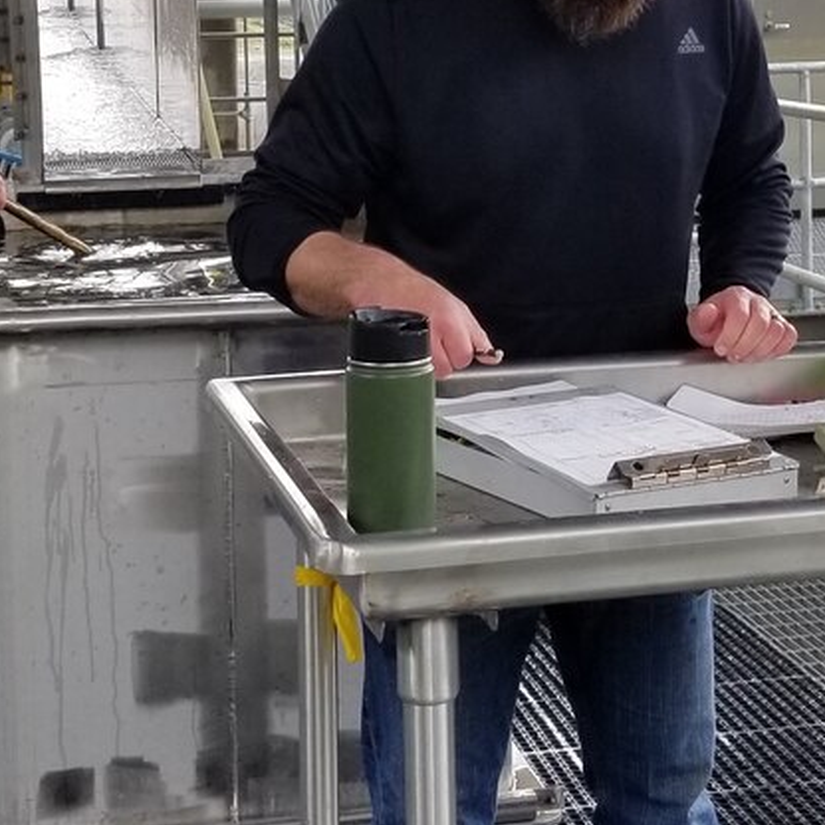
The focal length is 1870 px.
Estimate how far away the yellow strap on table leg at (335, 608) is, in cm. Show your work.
Edge pixels: (299, 565), (362, 660)
Real size across the line of sight ≈ 10.0 cm
Size in the image = √((362 - 299)² + (660 - 565)²) = 114 px
Depth = focal length × real size / size in the image = 1870 × 10.0 / 114 = 164.0 cm
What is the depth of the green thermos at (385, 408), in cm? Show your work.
Edge pixels: (391, 309), (389, 533)
Real size across the line of sight ≈ 18.4 cm
Size in the image = √((391 - 389)² + (533 - 309)²) = 224 px
Depth = focal length × real size / size in the image = 1870 × 18.4 / 224 = 153.6 cm
